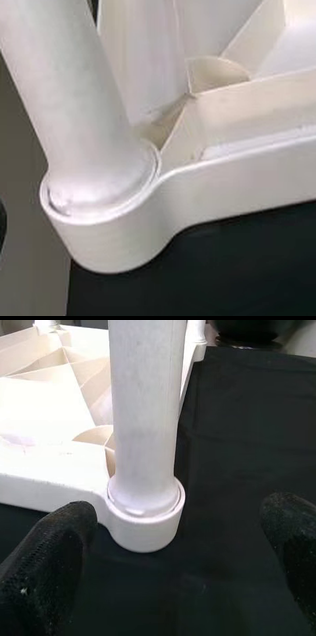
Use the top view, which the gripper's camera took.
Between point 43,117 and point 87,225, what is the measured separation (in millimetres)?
48

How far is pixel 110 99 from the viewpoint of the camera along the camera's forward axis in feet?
0.72

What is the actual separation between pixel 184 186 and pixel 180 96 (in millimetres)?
58

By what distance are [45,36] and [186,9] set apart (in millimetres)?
234

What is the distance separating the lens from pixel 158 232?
252mm

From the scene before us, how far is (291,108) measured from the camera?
286 millimetres

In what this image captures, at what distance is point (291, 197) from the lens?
0.26m

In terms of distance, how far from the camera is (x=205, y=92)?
0.938 ft

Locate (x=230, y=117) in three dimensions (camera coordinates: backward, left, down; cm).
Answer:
(-29.0, -3.7, -2.1)

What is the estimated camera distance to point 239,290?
0.23 meters

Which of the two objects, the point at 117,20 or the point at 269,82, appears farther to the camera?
the point at 117,20

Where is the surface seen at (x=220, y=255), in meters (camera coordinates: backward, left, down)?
(-0.251, -0.028, 0.043)

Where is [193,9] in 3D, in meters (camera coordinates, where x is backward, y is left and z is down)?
(-0.406, -0.026, -0.107)

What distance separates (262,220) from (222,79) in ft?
0.27

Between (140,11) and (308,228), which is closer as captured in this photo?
(308,228)

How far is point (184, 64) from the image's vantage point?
12.47 inches

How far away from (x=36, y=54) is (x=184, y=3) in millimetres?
244

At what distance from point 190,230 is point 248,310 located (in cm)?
5.2

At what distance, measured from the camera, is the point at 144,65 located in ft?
1.09

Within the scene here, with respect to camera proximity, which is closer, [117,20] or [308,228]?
[308,228]

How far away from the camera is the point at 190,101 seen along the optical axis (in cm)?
28.2
